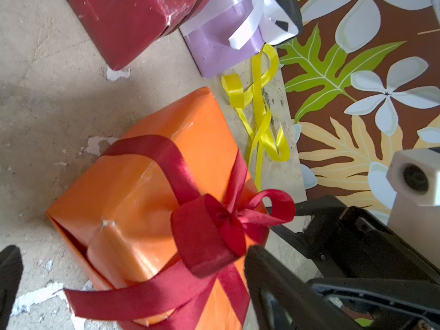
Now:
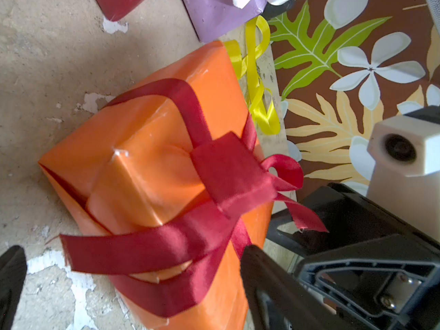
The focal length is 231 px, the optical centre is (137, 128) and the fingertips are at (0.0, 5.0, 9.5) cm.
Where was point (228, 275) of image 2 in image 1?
[215, 313]
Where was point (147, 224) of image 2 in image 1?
[134, 279]
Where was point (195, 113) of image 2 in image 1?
[179, 171]
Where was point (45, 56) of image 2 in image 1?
[53, 108]
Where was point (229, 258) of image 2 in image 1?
[216, 297]
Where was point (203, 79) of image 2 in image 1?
[187, 133]
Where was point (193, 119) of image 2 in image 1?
[177, 177]
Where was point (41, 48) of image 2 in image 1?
[50, 102]
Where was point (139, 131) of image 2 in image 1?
[124, 199]
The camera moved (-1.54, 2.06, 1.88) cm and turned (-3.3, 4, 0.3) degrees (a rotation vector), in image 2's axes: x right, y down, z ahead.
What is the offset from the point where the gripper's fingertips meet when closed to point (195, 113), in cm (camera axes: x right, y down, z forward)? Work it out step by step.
Match in image 1: (179, 171)
Lens distortion: small, but non-square pixels can throw off triangulation
Estimated depth ~ 12.2 cm
Right of the camera = (x - centre x) * depth / focal length = (195 - 137) * 12.2 / 231 = 3.1 cm
Down from the camera = (y - centre y) * depth / focal length = (113 - 128) * 12.2 / 231 = -0.8 cm
From the fingertips = (right, down, depth) - fingertips = (3.1, -0.8, 12.2) - (0.0, 5.0, 9.5) = (3.1, -5.8, 2.7) cm
Between the fingers? no
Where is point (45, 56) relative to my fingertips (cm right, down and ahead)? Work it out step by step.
Match in image 1: (53, 108)
Lens distortion: small
Corrected for the turn = (53, 108) rotated by (3.3, -4, -0.3) degrees = (33, 94)
Shift in y = 94 - 56 = 38 px
Pixels from centre = 94 - 128 = -34 px
Depth = (focal length * move down - pixels from centre * move ahead) / shift = (231 * 2.06 - (-34) * 1.88) / 38 = (475.86 - (-63.92)) / 38 = 539.78 / 38 = 14.2 cm
Right of the camera ~ -5.7 cm
Down from the camera ~ -4.2 cm
From the fingertips = (right, down, depth) - fingertips = (-5.7, -4.2, 14.2) - (0.0, 5.0, 9.5) = (-5.7, -9.2, 4.7) cm
Between the fingers? no
